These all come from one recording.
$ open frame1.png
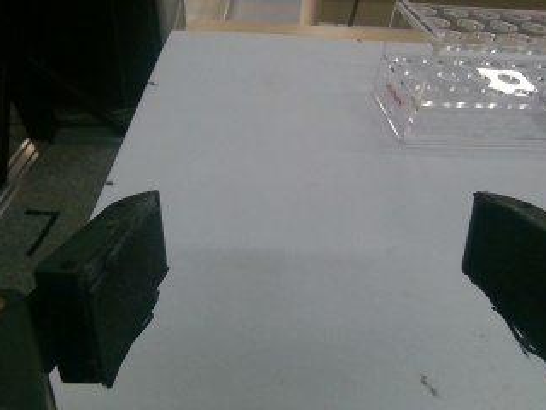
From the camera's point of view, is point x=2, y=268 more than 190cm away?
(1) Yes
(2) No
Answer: (2) No
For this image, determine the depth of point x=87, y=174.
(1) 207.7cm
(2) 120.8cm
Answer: (2) 120.8cm
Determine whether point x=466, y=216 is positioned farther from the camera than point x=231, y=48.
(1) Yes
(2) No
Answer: (2) No
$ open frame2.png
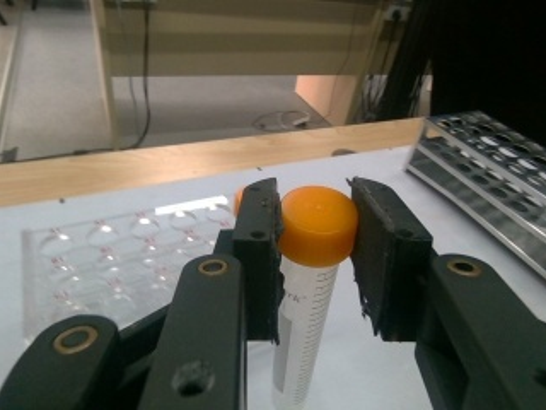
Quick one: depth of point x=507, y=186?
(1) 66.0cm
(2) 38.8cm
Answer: (2) 38.8cm
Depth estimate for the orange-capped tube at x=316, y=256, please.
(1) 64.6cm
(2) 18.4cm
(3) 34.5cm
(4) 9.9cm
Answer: (4) 9.9cm
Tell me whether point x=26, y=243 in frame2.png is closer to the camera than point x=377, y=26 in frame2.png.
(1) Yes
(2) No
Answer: (1) Yes
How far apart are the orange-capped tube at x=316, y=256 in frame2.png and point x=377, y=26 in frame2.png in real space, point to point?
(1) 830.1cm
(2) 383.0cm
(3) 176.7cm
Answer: (3) 176.7cm
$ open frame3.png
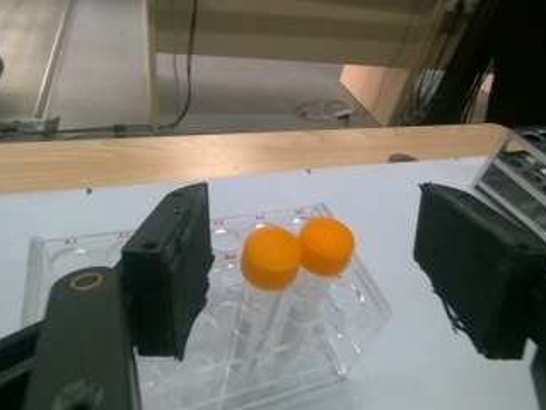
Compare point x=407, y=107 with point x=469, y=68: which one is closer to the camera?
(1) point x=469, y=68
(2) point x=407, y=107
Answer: (1) point x=469, y=68
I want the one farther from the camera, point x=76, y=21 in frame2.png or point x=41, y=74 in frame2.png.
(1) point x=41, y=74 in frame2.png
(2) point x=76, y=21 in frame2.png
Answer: (2) point x=76, y=21 in frame2.png
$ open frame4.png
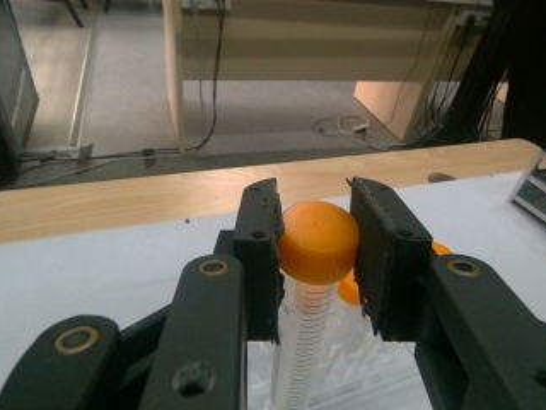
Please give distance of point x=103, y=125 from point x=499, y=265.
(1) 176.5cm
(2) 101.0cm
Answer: (1) 176.5cm
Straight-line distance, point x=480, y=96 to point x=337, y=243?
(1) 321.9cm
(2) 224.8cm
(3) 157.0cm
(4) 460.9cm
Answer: (3) 157.0cm
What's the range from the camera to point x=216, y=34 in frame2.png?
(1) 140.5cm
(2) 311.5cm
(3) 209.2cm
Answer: (1) 140.5cm
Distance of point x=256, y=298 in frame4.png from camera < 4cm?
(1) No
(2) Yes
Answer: (1) No
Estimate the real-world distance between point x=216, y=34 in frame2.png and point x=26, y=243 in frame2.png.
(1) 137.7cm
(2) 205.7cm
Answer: (1) 137.7cm
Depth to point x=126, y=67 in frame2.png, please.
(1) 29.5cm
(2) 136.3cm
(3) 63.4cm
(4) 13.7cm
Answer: (2) 136.3cm
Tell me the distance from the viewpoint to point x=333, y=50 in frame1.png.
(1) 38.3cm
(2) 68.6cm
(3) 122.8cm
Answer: (1) 38.3cm
